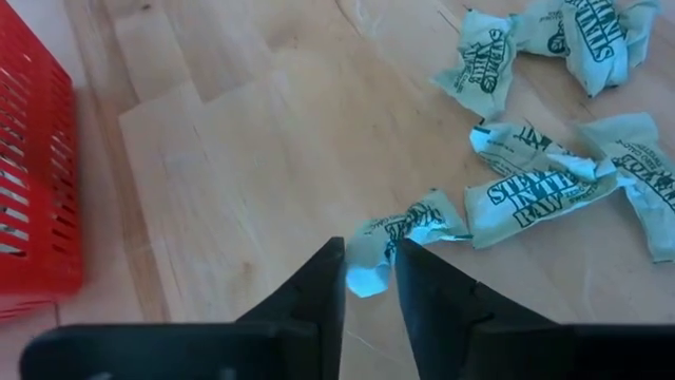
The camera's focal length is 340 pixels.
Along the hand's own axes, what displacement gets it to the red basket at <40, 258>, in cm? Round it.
Left: 12 centimeters, then down: 1 centimeter, then forward: 1 centimeter

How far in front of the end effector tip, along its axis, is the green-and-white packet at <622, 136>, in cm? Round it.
3 centimeters

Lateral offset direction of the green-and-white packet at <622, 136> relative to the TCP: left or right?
Right

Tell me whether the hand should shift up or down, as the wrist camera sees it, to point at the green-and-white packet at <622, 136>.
Up

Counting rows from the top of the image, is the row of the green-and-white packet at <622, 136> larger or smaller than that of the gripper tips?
Smaller

